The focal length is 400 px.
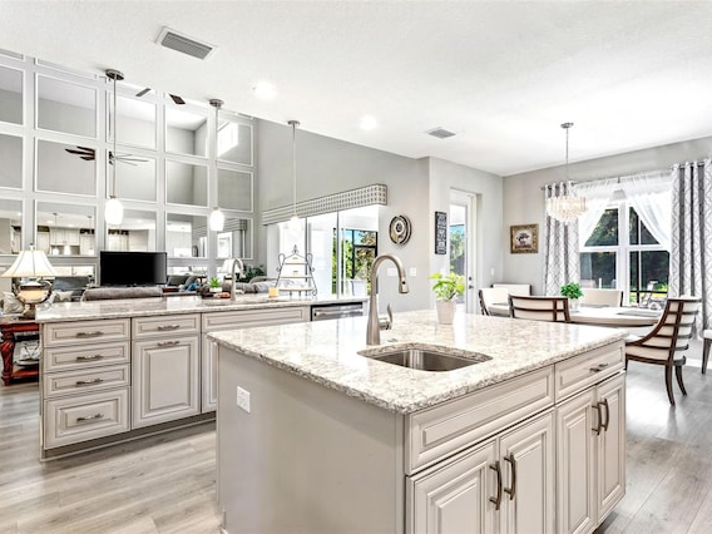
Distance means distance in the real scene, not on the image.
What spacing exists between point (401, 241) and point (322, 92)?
2645mm

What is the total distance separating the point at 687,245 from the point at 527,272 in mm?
2075

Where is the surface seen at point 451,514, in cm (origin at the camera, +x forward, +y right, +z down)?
(105, 25, 65)

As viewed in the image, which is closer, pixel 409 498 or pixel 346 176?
pixel 409 498

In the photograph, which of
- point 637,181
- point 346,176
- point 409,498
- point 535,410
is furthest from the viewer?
point 346,176

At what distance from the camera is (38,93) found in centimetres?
721

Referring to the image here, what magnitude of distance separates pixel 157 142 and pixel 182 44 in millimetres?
6435

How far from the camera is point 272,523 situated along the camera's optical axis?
1.42 metres

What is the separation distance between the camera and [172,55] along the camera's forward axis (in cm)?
283

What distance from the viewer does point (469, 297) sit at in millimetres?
6234

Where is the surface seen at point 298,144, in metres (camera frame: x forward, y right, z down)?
(7.76, -1.09, -2.34)

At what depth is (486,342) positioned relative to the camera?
1637mm

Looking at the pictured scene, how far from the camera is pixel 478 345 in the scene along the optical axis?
159 cm

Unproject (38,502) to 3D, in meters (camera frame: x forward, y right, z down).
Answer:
(2.08, -1.60, 1.19)

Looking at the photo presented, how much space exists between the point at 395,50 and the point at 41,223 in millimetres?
7277

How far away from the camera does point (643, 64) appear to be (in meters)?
2.87

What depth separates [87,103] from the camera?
304 inches

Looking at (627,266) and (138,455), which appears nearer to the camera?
(138,455)

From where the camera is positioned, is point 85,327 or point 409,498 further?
point 85,327

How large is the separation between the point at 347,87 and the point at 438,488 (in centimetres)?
310

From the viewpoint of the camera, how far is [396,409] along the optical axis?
36.5 inches

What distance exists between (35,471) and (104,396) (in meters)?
0.49

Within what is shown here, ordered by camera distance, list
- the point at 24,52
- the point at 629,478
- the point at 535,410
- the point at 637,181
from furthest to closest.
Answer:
the point at 637,181, the point at 24,52, the point at 629,478, the point at 535,410
